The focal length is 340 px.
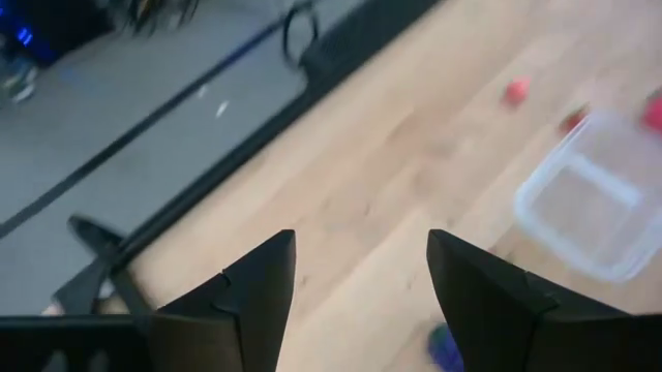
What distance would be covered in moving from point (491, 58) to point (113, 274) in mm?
588

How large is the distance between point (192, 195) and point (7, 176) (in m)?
1.823

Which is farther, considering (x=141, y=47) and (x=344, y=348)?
(x=141, y=47)

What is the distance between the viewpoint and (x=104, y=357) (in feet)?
0.116

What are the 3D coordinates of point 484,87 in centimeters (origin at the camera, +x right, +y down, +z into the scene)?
(21.2, -14.4, 46.8)

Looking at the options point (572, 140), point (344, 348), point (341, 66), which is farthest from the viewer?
point (341, 66)

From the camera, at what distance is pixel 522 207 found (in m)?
0.376

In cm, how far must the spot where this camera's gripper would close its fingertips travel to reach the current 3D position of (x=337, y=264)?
29.1

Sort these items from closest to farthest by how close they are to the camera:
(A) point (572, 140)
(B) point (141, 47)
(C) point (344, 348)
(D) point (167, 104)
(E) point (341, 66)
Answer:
1. (C) point (344, 348)
2. (A) point (572, 140)
3. (E) point (341, 66)
4. (D) point (167, 104)
5. (B) point (141, 47)

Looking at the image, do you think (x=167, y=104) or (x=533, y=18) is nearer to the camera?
(x=533, y=18)

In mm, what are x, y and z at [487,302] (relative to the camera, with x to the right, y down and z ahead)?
(33, 24, 72)

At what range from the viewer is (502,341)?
0.223 feet

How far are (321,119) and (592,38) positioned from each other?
41.2 centimetres

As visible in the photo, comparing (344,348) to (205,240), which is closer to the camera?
(344,348)

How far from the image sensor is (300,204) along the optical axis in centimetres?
42.9

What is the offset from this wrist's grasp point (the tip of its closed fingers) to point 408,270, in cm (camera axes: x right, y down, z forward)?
(7.4, 7.2, 27.0)

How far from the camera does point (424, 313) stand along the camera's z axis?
359mm

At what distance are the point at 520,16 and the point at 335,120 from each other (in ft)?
1.107

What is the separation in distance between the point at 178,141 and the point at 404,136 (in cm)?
138.3

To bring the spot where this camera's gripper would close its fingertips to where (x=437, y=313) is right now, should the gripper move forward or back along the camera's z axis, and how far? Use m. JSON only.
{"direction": "forward", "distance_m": 0.248}

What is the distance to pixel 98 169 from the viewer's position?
1.549 metres

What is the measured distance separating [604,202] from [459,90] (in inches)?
8.81

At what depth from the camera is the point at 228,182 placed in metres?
0.455

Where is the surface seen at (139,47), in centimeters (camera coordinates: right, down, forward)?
(-109.5, -80.5, 186.6)

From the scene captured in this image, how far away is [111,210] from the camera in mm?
1449

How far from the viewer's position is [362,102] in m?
0.481

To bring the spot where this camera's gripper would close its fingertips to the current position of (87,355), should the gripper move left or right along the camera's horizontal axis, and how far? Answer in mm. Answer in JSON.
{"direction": "left", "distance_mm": 36}
